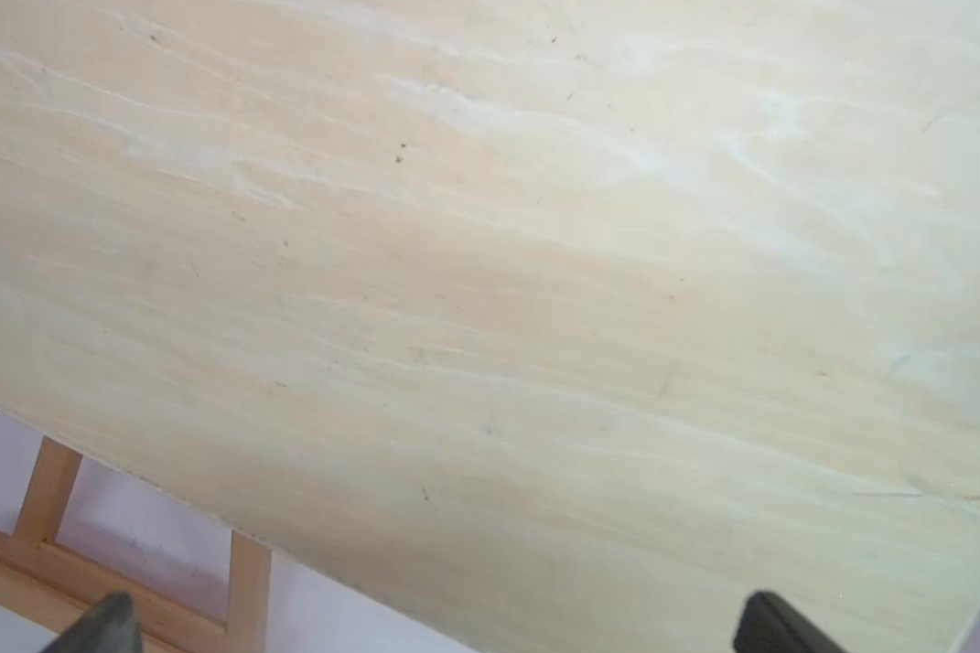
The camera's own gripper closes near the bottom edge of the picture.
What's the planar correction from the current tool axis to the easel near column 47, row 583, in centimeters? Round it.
23 cm left; 22 cm down

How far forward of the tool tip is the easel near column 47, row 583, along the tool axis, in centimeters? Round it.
~19 cm

